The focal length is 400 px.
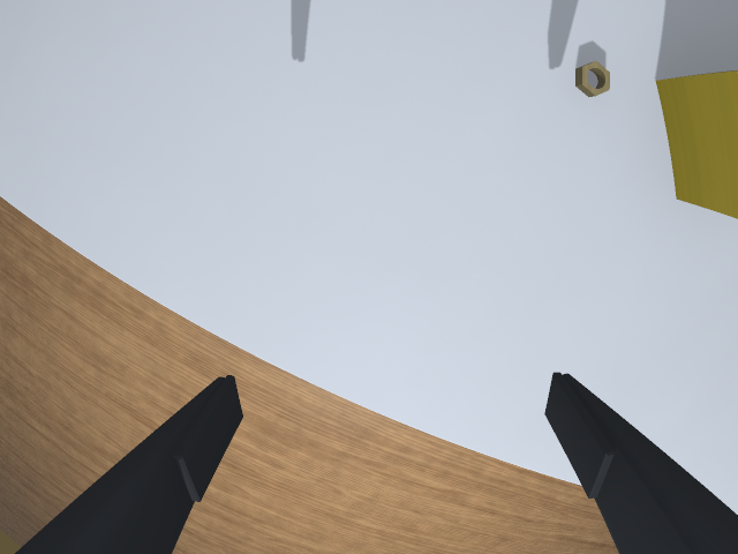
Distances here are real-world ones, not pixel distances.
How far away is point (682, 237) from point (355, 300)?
0.159 m

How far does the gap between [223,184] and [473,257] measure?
0.355 ft

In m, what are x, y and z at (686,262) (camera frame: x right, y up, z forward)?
(0.156, 0.007, 0.153)

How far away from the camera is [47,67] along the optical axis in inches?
5.45

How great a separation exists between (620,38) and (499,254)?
11.0 centimetres

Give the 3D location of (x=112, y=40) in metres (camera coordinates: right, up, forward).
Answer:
(-0.119, 0.108, 0.135)

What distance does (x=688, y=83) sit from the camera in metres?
0.106

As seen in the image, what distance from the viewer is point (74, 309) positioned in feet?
3.603

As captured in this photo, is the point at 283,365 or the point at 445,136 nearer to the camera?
the point at 445,136

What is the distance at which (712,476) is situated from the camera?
20.5cm

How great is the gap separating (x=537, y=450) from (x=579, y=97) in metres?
0.180

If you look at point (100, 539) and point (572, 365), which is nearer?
point (100, 539)

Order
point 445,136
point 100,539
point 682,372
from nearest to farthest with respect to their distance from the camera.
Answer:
point 100,539, point 445,136, point 682,372

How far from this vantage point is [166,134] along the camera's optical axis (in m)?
0.149

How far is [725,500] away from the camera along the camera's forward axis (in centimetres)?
21.8

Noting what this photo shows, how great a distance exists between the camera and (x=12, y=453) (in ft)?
4.865

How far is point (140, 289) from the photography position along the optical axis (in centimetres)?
17.5
